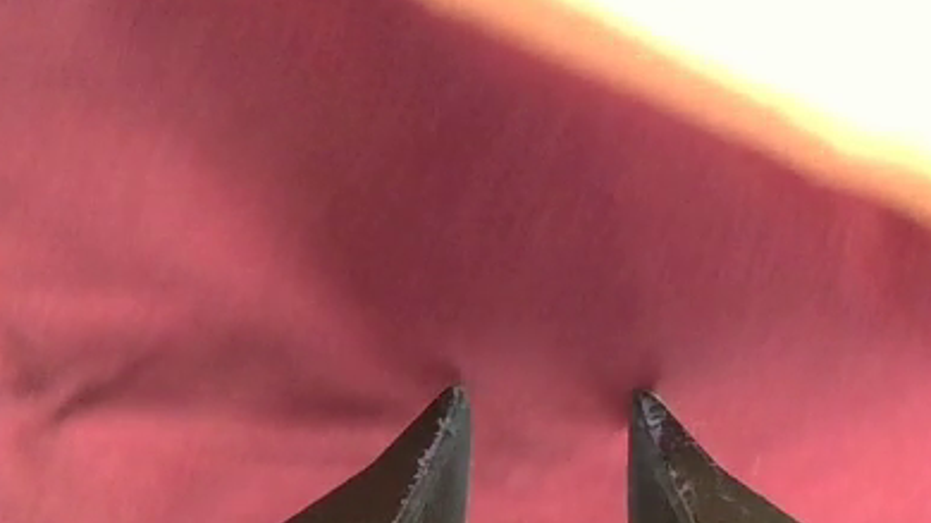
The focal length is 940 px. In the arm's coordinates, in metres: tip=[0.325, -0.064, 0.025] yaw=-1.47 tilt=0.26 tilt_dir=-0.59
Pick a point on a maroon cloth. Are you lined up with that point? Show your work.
Maroon cloth: pixel (151, 206)
Where the gripper would land: (535, 373)
Offset right in the picture ~ -0.053 m
Offset up in the picture ~ 0.038 m
Picture right, in the arm's axes = (cos(yaw), sin(yaw)) = (cos(-1.47), sin(-1.47)) = (0.101, -0.995)
Picture up, in the arm's axes = (-sin(yaw), cos(yaw)) = (0.995, 0.101)
Move = offset right * picture right + offset up * picture up = -0.053 * (0.101, -0.995) + 0.038 * (0.995, 0.101) = (0.032, 0.057) m
Goal = tip + move = (0.325, -0.064) + (0.032, 0.057) = (0.357, -0.007) m
Length of the move = sqrt(0.032**2 + 0.057**2) = 0.065 m
Lined up (within 0.02 m)? 0.065 >= 0.02, so no
